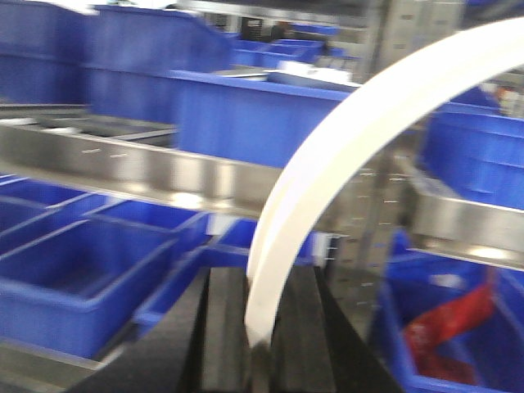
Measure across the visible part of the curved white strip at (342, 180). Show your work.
Actual size ≈ 7.5 cm
Edges: (252, 279), (483, 26)
Size in pixels = √((483 - 252)² + (279 - 26)²) = 343 px
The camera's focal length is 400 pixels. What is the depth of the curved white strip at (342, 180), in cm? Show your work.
Depth = focal length × actual size / size in pixels = 400 × 7.5 / 343 = 8.7 cm
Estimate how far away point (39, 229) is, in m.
1.42
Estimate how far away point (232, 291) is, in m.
0.10
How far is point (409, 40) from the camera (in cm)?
80.9
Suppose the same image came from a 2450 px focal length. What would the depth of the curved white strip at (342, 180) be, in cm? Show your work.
Depth = focal length × actual size / size in pixels = 2450 × 7.5 / 343 = 53.6 cm
